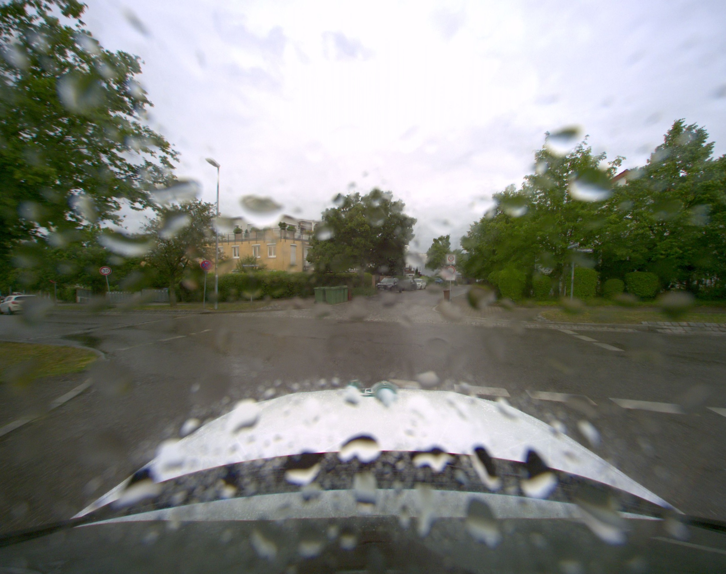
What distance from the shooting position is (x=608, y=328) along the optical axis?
9.08m

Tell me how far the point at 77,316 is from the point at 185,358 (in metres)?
19.5

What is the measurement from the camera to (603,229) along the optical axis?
14.7 meters

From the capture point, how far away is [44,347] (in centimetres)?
716

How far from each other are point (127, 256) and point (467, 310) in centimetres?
2706

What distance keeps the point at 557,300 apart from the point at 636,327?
325 inches

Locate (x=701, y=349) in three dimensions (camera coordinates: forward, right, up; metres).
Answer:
(6.18, 7.59, -1.43)

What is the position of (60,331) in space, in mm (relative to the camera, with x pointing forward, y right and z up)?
(10619, -12039, -1769)

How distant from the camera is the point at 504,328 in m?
9.06

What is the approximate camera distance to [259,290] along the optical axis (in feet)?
69.8

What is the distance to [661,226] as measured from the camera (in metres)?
14.3

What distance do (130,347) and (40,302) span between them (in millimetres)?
24931

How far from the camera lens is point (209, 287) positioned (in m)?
22.3

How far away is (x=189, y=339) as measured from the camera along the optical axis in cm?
806

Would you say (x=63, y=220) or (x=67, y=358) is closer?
(x=63, y=220)

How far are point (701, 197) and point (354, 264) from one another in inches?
724

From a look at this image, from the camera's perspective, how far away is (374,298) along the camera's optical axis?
830 inches

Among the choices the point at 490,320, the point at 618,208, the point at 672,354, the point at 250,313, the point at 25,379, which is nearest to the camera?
the point at 25,379

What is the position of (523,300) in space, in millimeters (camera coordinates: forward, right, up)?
(17200, 9863, -958)

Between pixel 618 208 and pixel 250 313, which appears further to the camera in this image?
pixel 618 208

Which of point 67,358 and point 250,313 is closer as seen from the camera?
point 67,358

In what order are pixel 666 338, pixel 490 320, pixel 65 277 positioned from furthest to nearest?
pixel 65 277 → pixel 490 320 → pixel 666 338

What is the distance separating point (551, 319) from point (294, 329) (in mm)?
9363
